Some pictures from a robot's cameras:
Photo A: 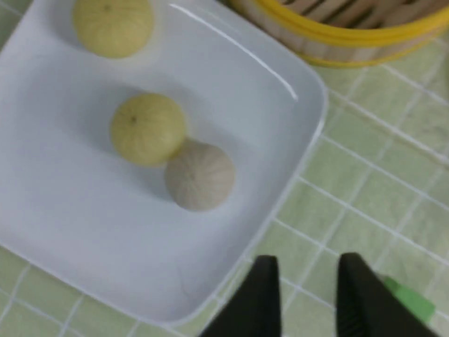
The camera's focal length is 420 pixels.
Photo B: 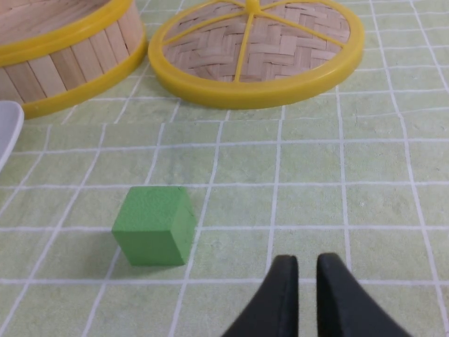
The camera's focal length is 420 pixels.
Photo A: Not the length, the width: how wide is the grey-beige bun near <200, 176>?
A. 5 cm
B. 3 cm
A
